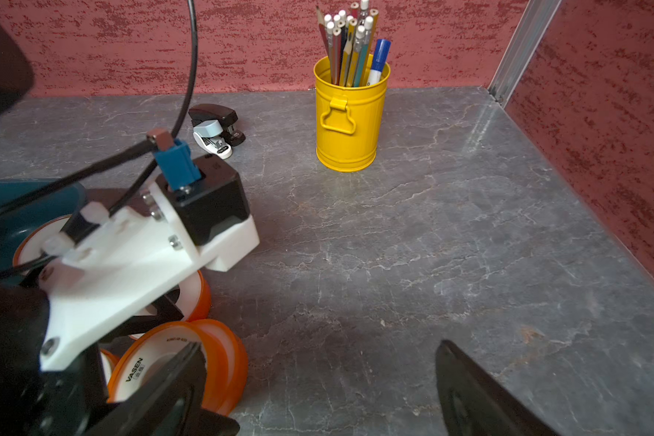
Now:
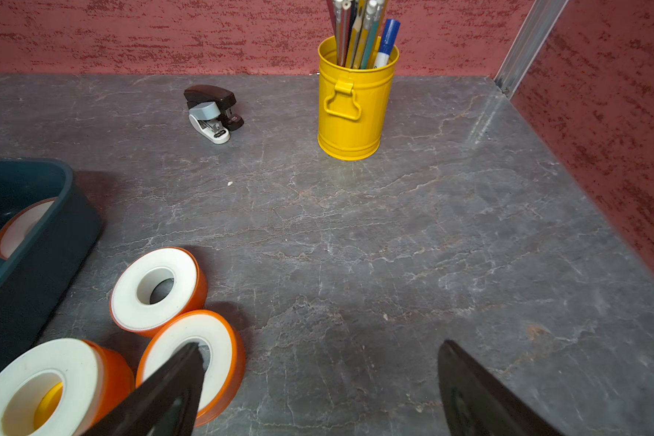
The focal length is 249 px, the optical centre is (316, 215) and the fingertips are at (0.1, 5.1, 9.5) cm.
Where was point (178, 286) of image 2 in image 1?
[184, 296]
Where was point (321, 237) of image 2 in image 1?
[320, 247]
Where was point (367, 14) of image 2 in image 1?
[356, 38]
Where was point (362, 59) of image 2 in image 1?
[355, 78]
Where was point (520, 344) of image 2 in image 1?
[515, 347]
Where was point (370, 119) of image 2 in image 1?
[365, 133]
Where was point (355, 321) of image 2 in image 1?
[353, 328]
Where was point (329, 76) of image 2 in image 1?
[324, 94]
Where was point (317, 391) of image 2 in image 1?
[317, 396]
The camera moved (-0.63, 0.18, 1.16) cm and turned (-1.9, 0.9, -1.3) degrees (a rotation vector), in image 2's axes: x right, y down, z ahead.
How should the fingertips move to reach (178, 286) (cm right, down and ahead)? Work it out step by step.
In image 1: (184, 296)
Lens distortion: small
Corrected for the turn = (184, 296) rotated by (1.9, -0.9, 1.3) degrees = (179, 285)
Shift in x = 179 − 178 = 1 px, too small to triangulate
Depth ≈ 21.6 cm
Right of the camera ≈ -11.9 cm
Down from the camera ≈ 5.8 cm
Offset = (right, down, depth) − fingertips = (-11.9, 5.8, 21.6) − (0.1, 5.1, 9.5) = (-12.0, 0.7, 12.1) cm
Between the fingers? no
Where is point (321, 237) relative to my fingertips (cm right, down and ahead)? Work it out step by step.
In image 1: (320, 247)
Lens distortion: small
Corrected for the turn = (320, 247) rotated by (1.9, -0.9, 1.3) degrees = (315, 239)
Shift in x = 315 − 321 = -6 px, too small to triangulate
Depth ≈ 27.4 cm
Right of the camera = (x − centre x) × depth ÷ focal length = (321 − 316) × 27.4 ÷ 249 = 0.6 cm
Down from the camera = (y − centre y) × depth ÷ focal length = (237 − 215) × 27.4 ÷ 249 = 2.4 cm
Offset = (right, down, depth) − fingertips = (0.6, 2.4, 27.4) − (0.1, 5.1, 9.5) = (0.5, -2.7, 17.9) cm
Between the fingers? no
